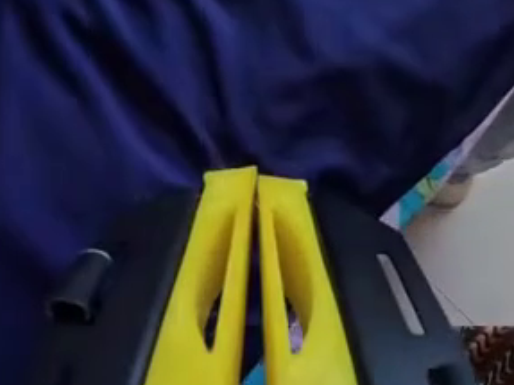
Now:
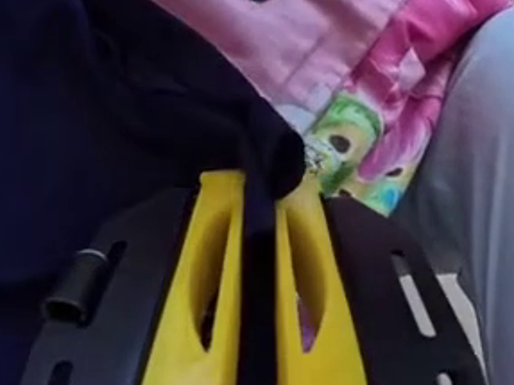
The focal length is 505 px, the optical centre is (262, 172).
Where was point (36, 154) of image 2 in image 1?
out of view
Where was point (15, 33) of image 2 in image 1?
out of view
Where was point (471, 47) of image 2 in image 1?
out of view
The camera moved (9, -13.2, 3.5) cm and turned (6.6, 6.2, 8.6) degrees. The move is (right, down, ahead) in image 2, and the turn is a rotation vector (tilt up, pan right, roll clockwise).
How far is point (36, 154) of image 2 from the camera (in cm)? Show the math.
Match in image 1: out of view, so can't triangulate
Depth by eye ~ 20.8 cm
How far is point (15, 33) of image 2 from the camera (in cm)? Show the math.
Match in image 1: out of view, so can't triangulate
Depth by eye ~ 22.3 cm
